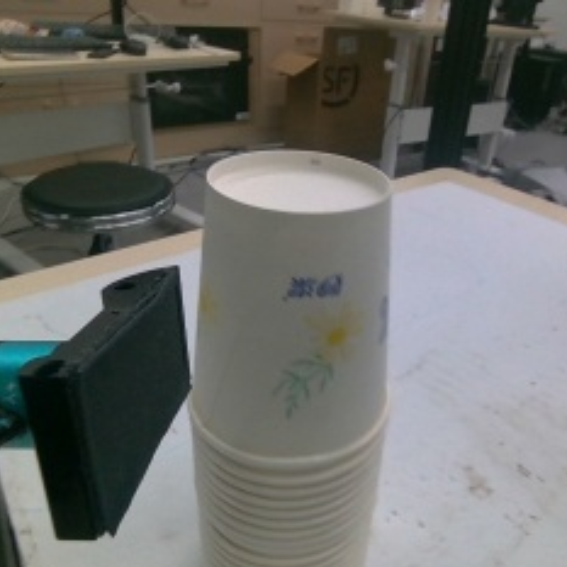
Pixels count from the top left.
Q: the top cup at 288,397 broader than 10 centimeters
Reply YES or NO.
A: NO
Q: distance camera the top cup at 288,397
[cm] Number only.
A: 15
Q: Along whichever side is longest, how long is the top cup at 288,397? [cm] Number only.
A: 9
